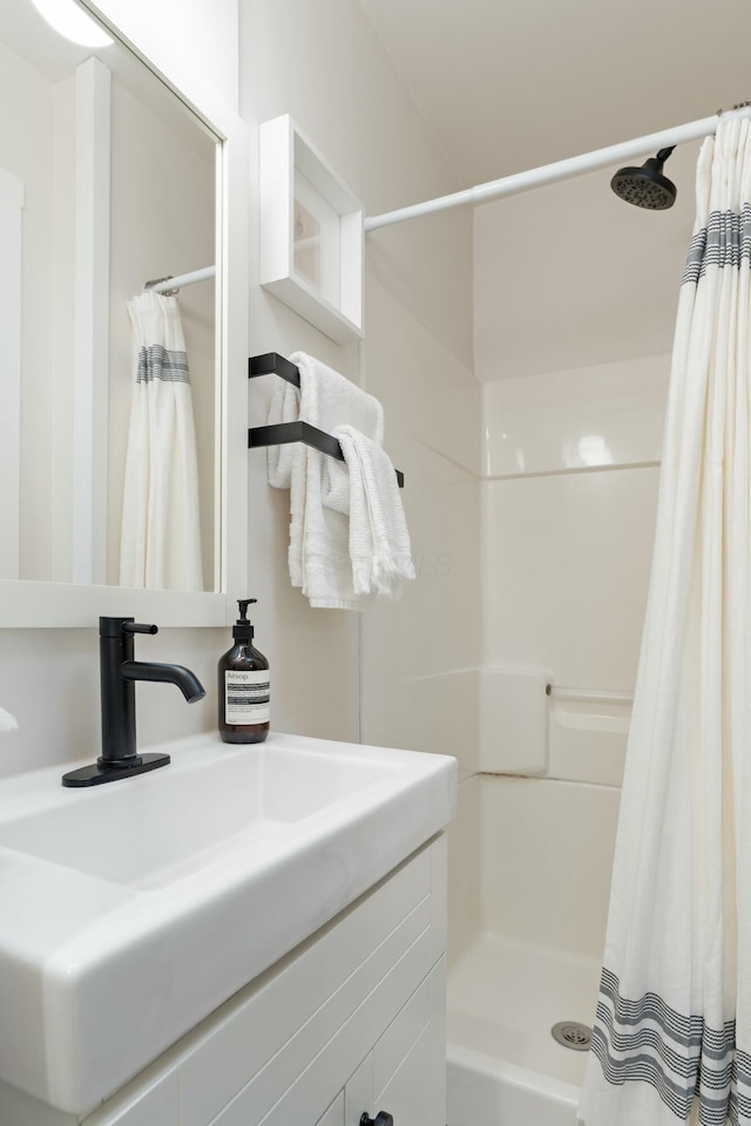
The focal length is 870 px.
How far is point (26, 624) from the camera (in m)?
1.018
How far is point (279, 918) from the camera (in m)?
0.782
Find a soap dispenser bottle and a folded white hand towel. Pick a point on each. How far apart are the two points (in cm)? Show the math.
Soap dispenser bottle: at (243, 685), depth ≈ 123.8 cm
Folded white hand towel: at (320, 481), depth ≈ 143.3 cm
Gap in the image plane ≈ 32.6 cm
Depth gap = 143.3 − 123.8 = 19.5 cm
Distance = √(gap in the image plane² + depth gap²) = √(32.6² + 19.5²) = 38.0 cm
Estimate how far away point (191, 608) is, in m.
1.265
